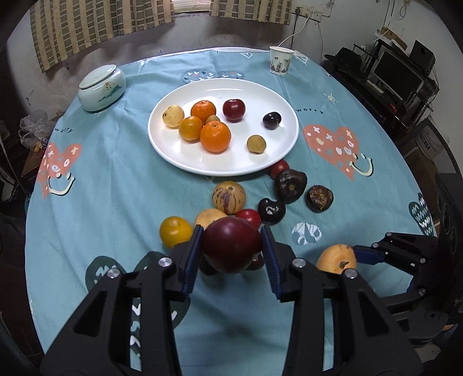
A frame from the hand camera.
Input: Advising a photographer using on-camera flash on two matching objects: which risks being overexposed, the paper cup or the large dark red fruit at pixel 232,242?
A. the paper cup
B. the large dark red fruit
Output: B
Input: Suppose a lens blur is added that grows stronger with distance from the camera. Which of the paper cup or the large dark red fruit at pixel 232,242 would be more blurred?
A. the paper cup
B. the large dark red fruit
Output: A
